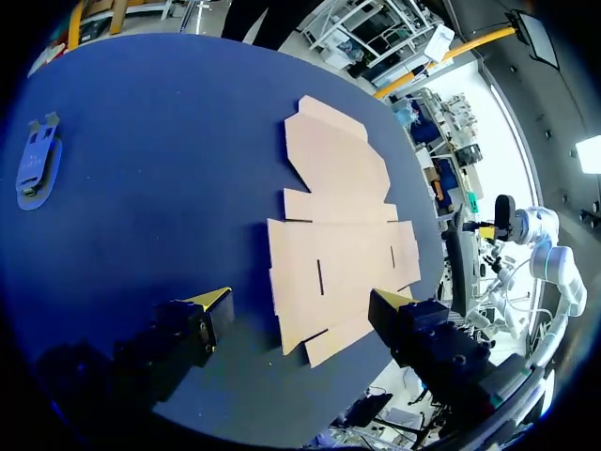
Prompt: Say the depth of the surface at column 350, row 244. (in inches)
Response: 11 in

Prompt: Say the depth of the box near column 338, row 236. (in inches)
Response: 11 in

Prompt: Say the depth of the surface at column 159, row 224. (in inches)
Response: 6 in

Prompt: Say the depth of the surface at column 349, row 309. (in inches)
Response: 10 in

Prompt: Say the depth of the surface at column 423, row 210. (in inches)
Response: 21 in

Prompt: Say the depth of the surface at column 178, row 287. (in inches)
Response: 6 in

